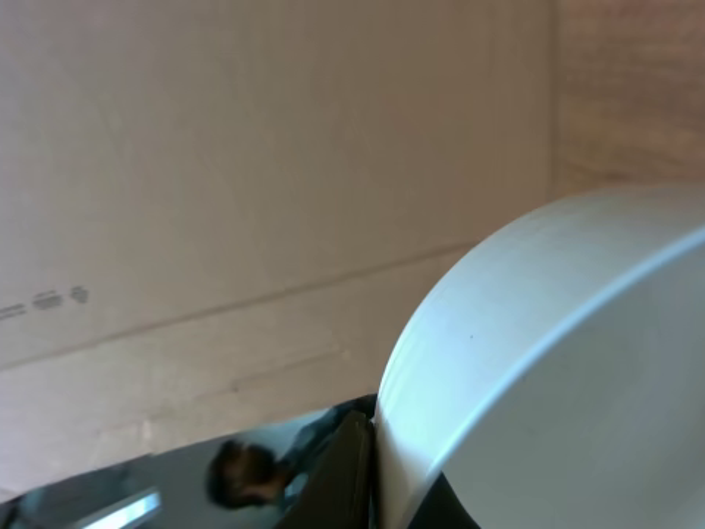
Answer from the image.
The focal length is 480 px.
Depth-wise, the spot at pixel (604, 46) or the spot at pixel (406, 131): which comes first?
The spot at pixel (604, 46)

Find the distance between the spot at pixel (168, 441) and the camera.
47.9 cm

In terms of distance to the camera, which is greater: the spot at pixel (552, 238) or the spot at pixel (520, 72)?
The spot at pixel (520, 72)

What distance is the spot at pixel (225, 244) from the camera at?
41.6 cm

